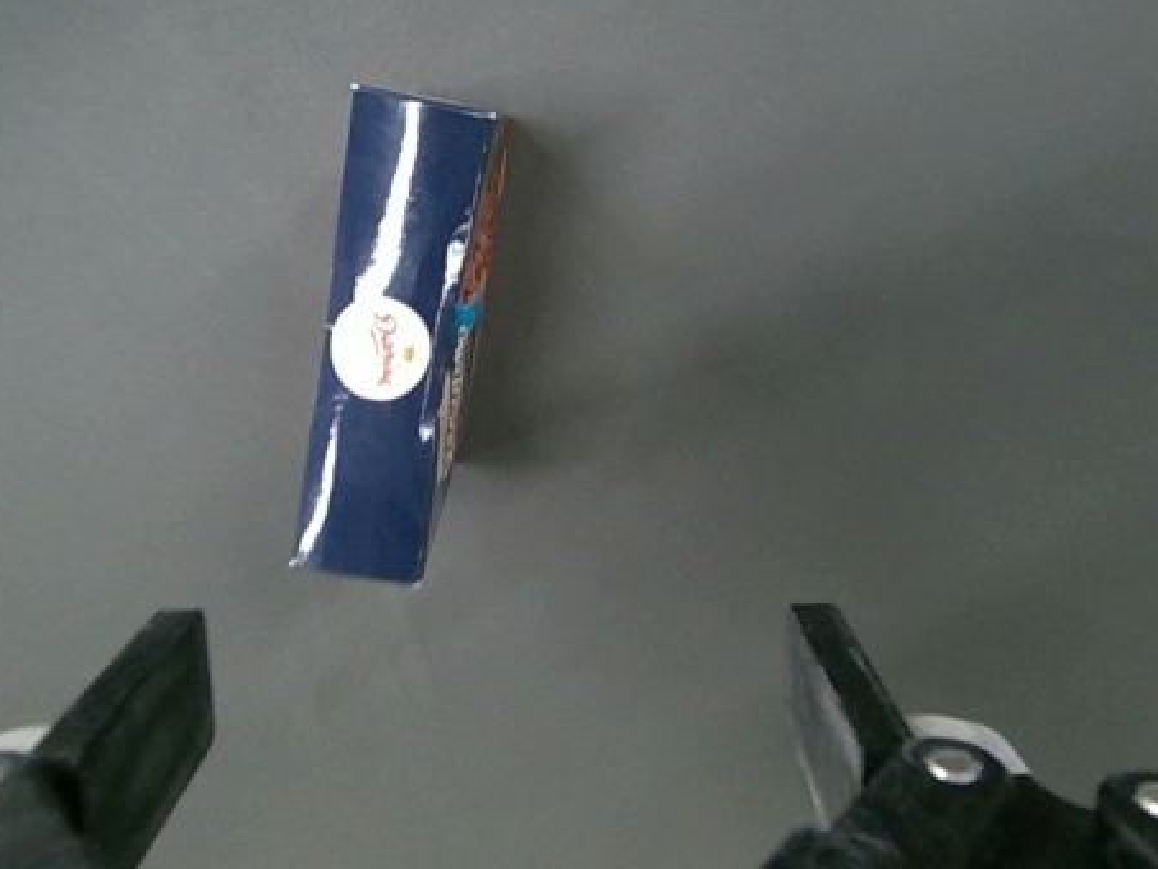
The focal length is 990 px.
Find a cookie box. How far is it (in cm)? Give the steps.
Location: (405, 330)
Edges: (371, 575), (432, 101)
Size in the image = √((432 − 371)² + (575 − 101)²) = 478 px
Actual size ≈ 14.6 cm
Depth = focal length × actual size ÷ size in the image = 990 × 14.6 ÷ 478 = 30.2 cm
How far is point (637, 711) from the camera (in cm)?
43.3
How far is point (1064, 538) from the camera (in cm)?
41.7
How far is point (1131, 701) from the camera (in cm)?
42.9
